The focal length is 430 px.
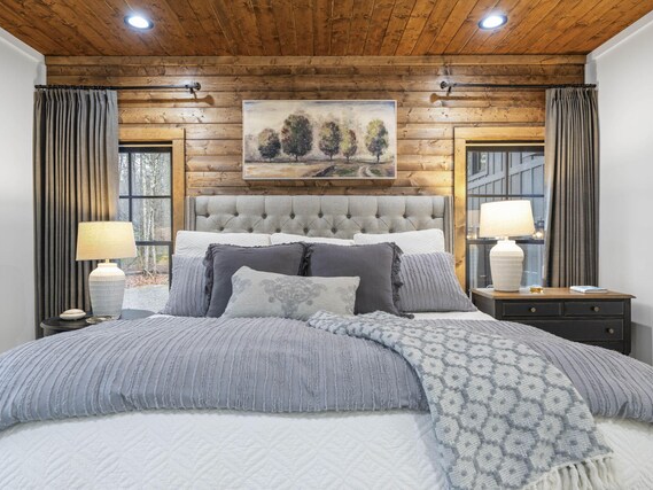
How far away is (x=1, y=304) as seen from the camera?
3.07 m

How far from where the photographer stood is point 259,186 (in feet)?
11.4

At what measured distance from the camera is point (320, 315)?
5.89 feet

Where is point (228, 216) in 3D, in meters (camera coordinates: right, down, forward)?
(-0.77, -0.23, 3.40)

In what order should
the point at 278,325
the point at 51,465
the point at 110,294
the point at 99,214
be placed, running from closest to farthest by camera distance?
the point at 51,465 < the point at 278,325 < the point at 110,294 < the point at 99,214

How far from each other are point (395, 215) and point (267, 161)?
1100 mm

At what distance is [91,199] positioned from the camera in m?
3.36

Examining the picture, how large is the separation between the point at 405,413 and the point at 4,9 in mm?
3400

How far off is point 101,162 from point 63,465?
280 centimetres

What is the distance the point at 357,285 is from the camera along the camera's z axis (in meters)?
2.22

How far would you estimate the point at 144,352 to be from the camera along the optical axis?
1306mm

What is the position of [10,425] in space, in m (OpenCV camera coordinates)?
(-0.86, 0.49, 1.17)

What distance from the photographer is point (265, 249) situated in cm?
247

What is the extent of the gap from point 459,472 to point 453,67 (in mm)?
3248

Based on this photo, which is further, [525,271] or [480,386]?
[525,271]

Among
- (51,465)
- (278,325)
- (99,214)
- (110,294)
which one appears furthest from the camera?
(99,214)

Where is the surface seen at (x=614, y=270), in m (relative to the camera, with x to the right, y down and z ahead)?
(2.19, 0.19, 3.27)

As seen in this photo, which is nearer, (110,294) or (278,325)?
(278,325)

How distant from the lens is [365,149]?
343cm

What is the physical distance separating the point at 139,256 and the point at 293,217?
137 centimetres

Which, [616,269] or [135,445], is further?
[616,269]

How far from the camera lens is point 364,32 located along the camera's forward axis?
3076 mm

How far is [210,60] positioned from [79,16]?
93 cm
